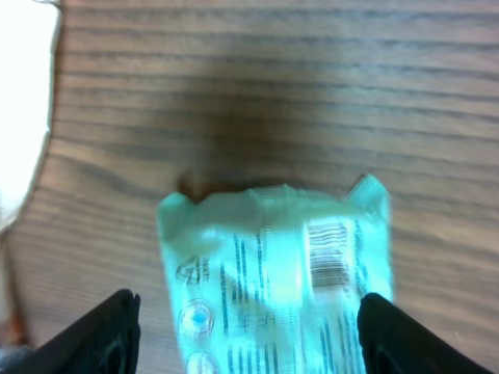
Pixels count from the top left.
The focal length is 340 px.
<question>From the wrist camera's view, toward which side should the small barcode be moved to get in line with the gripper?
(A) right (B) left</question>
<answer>(B)</answer>
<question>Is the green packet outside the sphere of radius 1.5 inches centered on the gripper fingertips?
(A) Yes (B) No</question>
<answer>(B)</answer>
